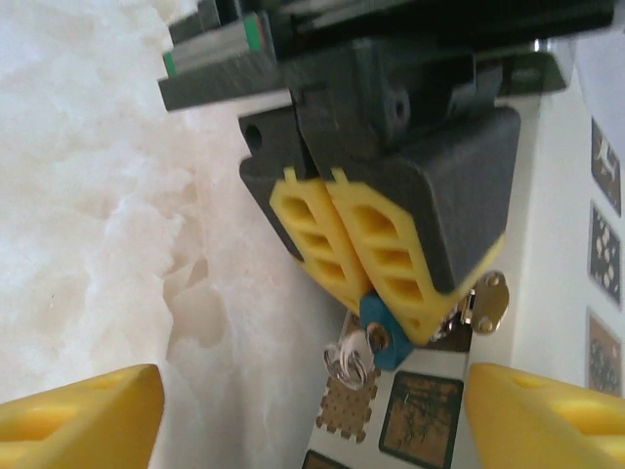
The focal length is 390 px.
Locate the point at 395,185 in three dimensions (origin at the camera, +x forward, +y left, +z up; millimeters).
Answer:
(74, -16, 10)

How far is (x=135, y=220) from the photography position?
0.166m

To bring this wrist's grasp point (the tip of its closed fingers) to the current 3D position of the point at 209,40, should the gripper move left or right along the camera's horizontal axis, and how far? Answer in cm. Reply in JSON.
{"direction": "left", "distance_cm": 2.4}

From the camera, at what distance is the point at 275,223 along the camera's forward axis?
11.2 cm

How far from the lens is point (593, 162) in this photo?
176 millimetres

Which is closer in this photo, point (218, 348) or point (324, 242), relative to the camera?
point (324, 242)

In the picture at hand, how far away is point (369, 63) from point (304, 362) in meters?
0.159

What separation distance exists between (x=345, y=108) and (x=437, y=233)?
0.031 metres

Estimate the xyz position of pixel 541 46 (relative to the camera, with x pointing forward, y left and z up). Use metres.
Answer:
(0.121, -0.073, 0.061)

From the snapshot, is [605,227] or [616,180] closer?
[605,227]

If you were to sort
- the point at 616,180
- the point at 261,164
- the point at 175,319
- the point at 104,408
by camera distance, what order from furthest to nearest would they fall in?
the point at 616,180 → the point at 175,319 → the point at 261,164 → the point at 104,408

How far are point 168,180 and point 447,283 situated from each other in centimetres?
13.7

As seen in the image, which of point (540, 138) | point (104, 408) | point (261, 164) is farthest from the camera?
point (540, 138)

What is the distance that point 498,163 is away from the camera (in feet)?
0.304

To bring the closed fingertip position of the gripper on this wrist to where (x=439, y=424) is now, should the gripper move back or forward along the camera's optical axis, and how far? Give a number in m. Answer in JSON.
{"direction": "forward", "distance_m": 0.028}

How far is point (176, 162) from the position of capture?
0.590 ft

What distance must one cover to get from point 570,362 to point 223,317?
139 millimetres

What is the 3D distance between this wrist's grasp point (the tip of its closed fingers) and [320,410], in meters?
0.077

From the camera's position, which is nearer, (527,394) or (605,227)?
(527,394)

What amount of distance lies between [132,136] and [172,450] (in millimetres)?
136

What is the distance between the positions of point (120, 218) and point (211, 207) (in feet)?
0.132

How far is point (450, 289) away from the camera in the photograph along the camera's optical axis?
3.49 inches

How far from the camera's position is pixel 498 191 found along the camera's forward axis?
96 mm

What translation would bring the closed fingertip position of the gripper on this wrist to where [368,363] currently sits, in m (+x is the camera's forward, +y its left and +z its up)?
(0.020, -0.016, -0.002)

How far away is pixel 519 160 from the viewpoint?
143 millimetres

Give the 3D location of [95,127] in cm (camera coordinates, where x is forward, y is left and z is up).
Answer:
(16.5, 9.4, 4.8)

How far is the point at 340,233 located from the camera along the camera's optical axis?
100mm
